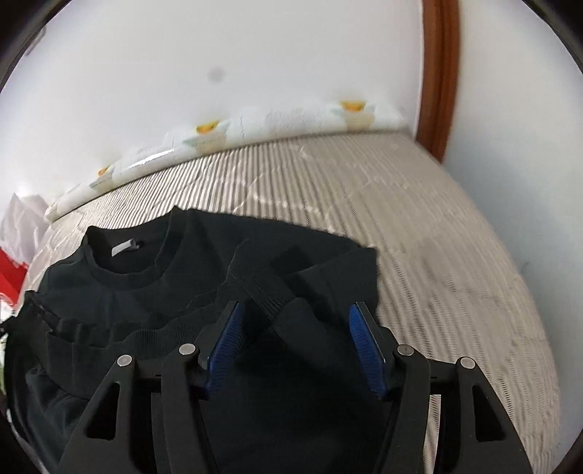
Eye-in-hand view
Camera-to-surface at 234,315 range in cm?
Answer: I'd say 10.0 cm.
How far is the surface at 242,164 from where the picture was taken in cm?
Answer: It's roughly 31.0 cm from the lens.
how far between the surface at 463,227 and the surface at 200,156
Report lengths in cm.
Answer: Around 39.3 cm, point to point.
